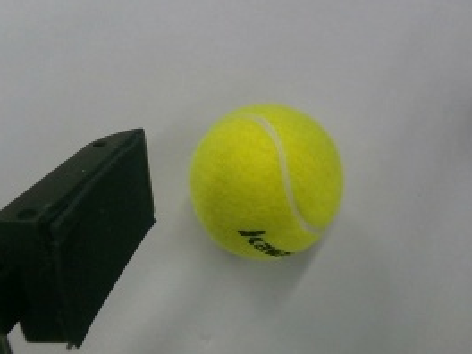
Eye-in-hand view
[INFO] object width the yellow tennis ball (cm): 6
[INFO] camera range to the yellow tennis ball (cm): 14
